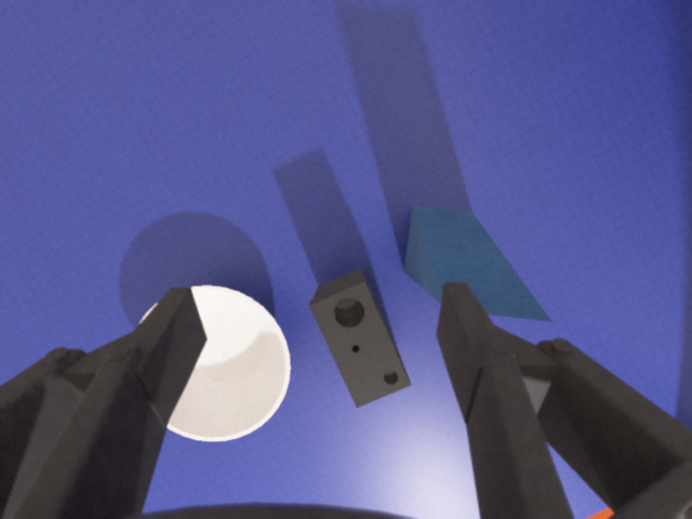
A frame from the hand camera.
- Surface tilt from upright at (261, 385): 44 deg
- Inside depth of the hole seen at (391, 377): 0.004 m
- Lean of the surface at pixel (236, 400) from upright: 43 deg
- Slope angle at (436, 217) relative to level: 67 deg
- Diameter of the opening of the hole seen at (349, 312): 0.020 m
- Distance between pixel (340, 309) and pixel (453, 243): 0.089 m
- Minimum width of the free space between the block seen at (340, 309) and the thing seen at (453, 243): 0.032 m
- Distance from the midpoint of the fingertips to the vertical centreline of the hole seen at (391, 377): 0.083 m
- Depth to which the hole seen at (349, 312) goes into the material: 0.008 m
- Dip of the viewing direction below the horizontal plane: 84 deg
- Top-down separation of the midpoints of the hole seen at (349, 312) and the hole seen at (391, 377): 0.053 m
